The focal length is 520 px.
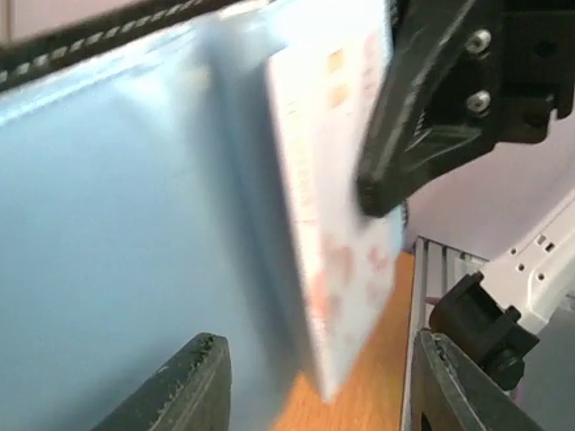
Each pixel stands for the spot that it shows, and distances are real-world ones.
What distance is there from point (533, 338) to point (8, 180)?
457 millimetres

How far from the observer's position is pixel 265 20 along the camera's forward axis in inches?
3.40

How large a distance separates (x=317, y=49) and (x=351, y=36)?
0.02 meters

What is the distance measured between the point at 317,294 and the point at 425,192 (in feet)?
2.25

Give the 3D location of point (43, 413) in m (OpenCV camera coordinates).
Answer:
(-0.037, 0.030, 0.083)

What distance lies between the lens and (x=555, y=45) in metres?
0.16

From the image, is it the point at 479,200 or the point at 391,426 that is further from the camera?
the point at 479,200

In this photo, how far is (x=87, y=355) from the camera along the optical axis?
8.4cm

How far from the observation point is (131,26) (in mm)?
76

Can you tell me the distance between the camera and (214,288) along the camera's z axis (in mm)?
99

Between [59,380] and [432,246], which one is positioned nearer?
[59,380]

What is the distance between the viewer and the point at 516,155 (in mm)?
702

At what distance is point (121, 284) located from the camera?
0.276 ft

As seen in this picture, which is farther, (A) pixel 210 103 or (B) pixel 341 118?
(B) pixel 341 118

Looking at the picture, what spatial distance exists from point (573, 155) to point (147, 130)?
2.424 feet

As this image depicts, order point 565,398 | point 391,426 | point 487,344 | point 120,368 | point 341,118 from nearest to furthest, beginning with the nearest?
point 120,368
point 341,118
point 487,344
point 391,426
point 565,398

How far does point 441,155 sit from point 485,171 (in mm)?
623

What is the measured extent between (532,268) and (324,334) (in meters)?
0.38

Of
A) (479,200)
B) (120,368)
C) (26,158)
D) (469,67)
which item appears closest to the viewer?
(26,158)

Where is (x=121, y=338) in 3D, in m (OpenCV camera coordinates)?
(-0.027, 0.020, 0.087)

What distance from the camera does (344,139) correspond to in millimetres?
115

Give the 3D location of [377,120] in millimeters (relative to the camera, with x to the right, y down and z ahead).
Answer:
(23, -24, 129)

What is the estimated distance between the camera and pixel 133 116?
0.08 metres
